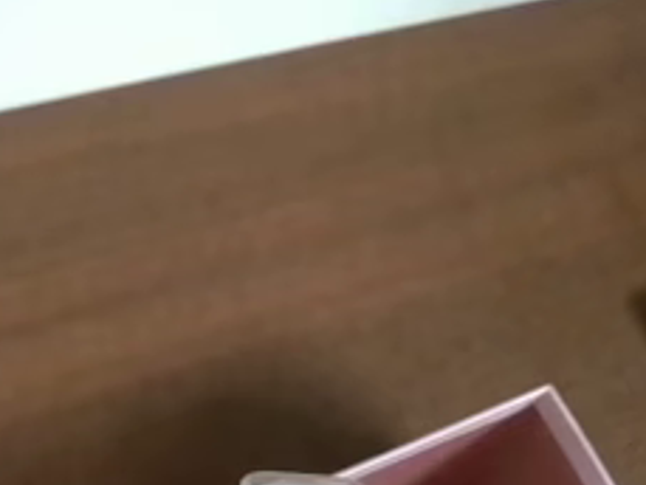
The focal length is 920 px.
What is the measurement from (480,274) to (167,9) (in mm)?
186

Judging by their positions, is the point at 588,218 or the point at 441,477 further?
the point at 588,218

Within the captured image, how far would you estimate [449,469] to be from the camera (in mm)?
332

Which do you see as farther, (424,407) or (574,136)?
(574,136)

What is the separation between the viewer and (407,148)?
1.496ft

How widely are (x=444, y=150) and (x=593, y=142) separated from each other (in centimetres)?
8.1

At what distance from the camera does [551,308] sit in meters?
0.419

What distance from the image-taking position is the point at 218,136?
17.34 inches

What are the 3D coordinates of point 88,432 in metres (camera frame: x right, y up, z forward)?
(-0.092, -0.075, 0.352)

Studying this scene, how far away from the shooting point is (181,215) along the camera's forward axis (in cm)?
41.3

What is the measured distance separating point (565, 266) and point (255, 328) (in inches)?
5.95

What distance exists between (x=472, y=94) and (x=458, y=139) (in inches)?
1.26

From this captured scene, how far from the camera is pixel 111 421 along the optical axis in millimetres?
356

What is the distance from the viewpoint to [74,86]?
1.434 feet

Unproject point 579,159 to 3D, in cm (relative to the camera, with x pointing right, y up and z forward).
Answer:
(12.9, 4.1, 46.9)

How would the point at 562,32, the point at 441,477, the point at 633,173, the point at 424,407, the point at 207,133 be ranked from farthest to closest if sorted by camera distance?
the point at 562,32
the point at 633,173
the point at 207,133
the point at 424,407
the point at 441,477

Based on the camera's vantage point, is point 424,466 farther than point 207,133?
No

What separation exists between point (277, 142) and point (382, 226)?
0.216 ft

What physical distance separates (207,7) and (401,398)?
0.200 meters

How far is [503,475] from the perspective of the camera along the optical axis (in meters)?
0.319

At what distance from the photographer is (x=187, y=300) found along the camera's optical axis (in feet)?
1.280

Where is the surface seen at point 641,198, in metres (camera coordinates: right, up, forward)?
(0.158, 0.021, 0.460)

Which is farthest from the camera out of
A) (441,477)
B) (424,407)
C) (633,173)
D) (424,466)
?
(633,173)
